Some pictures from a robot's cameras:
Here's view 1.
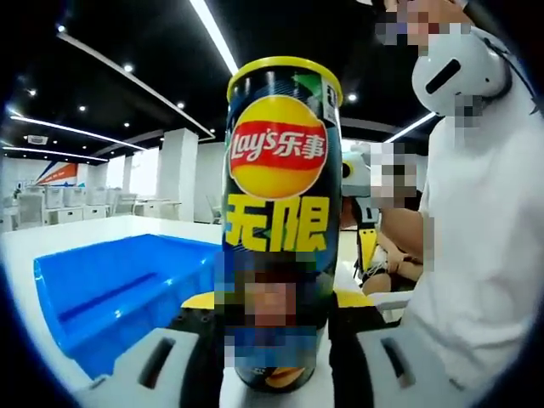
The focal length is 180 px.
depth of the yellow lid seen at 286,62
6 cm

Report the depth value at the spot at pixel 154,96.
235 cm

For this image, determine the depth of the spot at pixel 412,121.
284 cm

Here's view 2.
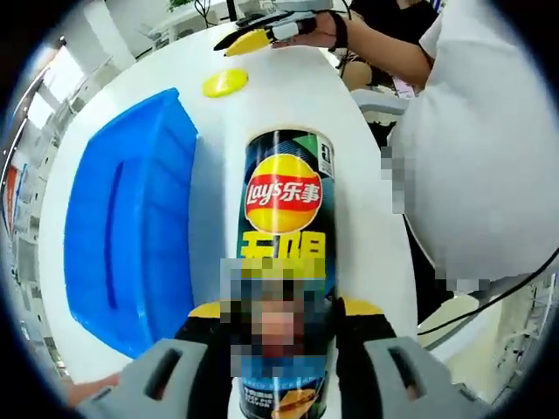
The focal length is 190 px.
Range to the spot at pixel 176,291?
12 cm

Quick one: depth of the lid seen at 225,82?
21 cm

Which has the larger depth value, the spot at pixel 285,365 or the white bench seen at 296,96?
The white bench seen at 296,96

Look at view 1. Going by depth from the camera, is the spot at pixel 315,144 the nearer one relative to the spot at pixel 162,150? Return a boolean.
True

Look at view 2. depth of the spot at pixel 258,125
19 cm

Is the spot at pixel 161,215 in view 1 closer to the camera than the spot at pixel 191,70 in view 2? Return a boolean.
False

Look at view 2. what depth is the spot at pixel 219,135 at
19 cm

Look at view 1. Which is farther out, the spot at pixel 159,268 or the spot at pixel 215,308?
The spot at pixel 159,268

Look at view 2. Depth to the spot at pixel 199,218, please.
16 cm

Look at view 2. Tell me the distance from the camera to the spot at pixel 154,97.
12 cm

